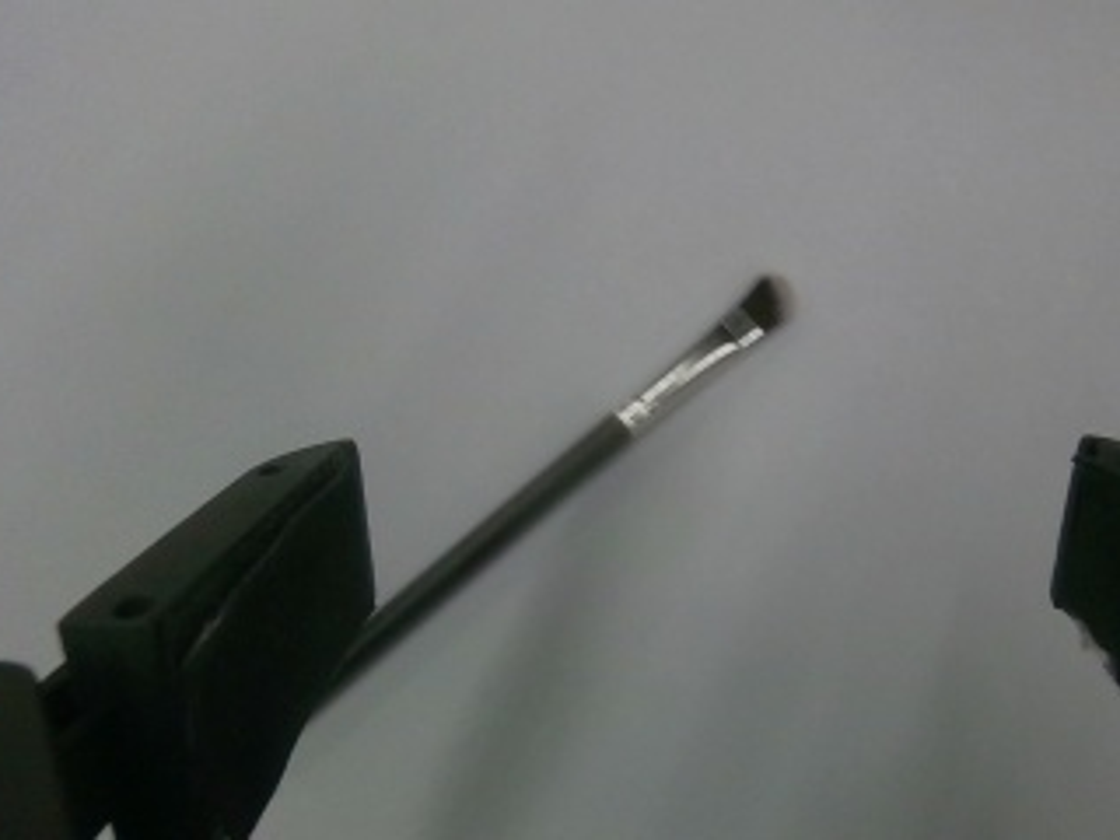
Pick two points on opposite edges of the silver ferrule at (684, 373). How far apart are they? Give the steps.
Actual size: about 4.0 cm
Edges: (623, 424), (751, 320)
Size in the image = sqrt((751 - 623)^2 + (424 - 320)^2) = 165 px
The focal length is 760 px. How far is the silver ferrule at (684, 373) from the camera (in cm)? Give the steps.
Depth = focal length * actual size / size in the image = 760 * 4.0 / 165 = 18.4 cm
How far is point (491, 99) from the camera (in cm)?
20.1
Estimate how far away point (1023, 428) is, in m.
0.18
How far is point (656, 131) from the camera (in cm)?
19.8
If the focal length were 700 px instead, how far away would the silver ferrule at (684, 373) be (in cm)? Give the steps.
Depth = focal length * actual size / size in the image = 700 * 4.0 / 165 = 17.0 cm
